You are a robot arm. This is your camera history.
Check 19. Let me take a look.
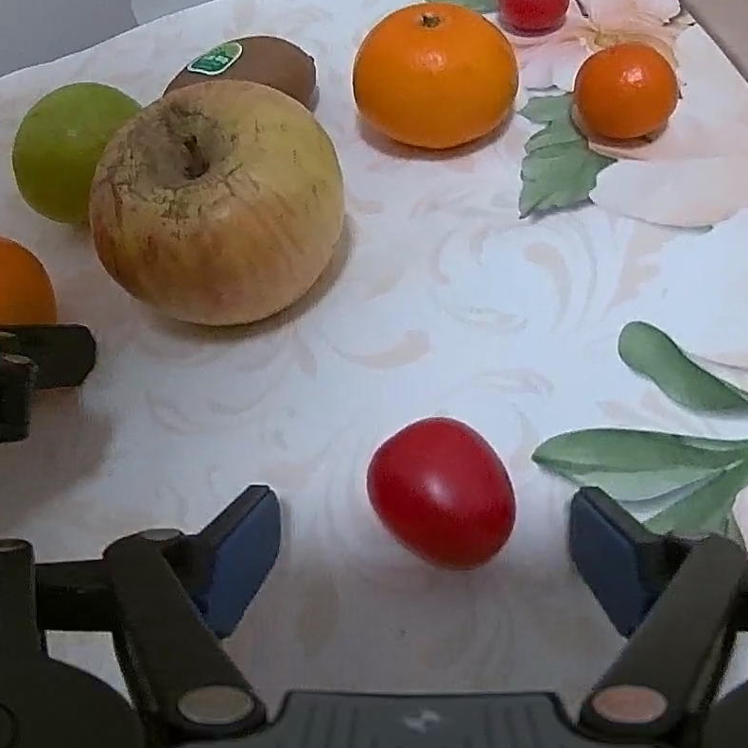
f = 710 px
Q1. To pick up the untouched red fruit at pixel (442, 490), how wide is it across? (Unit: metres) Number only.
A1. 0.036

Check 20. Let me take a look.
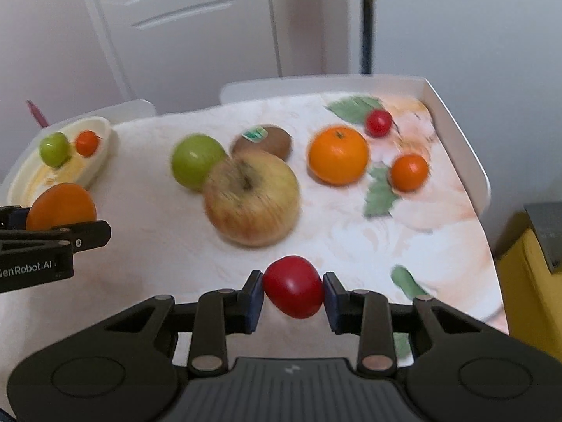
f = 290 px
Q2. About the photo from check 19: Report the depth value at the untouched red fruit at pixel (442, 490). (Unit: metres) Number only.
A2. 0.152

